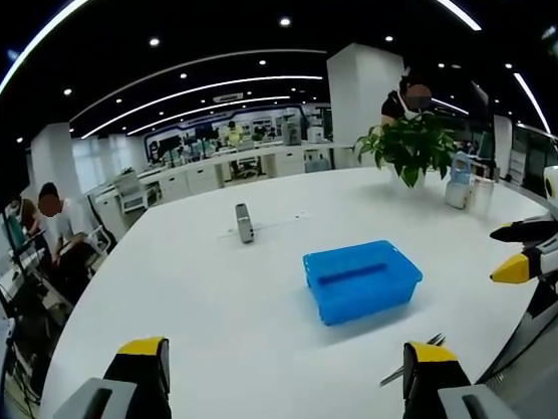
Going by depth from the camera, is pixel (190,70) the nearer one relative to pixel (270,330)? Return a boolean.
false
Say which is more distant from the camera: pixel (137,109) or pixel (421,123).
pixel (137,109)
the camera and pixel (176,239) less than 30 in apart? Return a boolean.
true
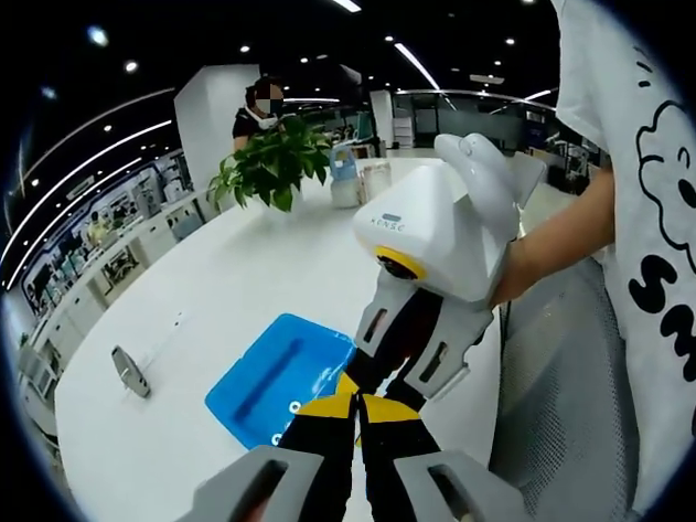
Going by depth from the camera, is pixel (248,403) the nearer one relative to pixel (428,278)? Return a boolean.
false
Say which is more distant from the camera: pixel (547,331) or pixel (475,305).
pixel (547,331)
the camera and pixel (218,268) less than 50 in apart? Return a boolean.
true
